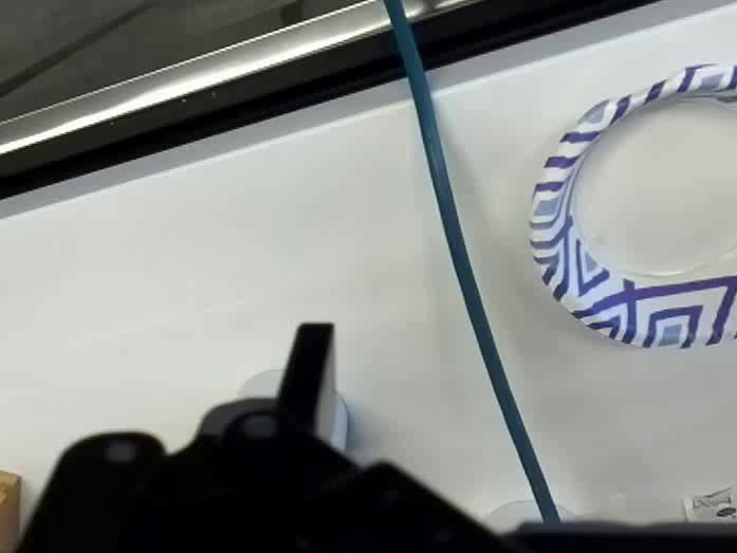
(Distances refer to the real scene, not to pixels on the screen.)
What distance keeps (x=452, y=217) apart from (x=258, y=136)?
111 millimetres

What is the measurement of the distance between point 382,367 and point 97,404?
0.19 meters

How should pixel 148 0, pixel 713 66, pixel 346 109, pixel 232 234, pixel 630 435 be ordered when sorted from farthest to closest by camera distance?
pixel 148 0 → pixel 630 435 → pixel 232 234 → pixel 346 109 → pixel 713 66

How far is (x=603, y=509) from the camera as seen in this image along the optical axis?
509 millimetres

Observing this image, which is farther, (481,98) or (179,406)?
(179,406)

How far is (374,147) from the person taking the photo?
39.7cm

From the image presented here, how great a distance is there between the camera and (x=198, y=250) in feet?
1.45

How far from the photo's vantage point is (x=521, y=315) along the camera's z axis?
0.44 meters

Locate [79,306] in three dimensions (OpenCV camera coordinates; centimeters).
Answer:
(-17.2, 1.8, 47.0)

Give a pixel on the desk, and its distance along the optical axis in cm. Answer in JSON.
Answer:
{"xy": [125, 313], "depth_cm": 46.9}

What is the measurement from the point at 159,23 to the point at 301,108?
35.75 inches

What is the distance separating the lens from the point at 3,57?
1267 mm

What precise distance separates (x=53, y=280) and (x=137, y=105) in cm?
11.6

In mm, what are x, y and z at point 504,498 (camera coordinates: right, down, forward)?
(91, 148, 515)

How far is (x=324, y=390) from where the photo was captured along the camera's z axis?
0.454ft

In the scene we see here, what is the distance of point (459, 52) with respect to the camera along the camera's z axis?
1.354 feet

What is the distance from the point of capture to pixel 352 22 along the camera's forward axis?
1.345 ft

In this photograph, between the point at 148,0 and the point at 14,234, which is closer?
the point at 14,234
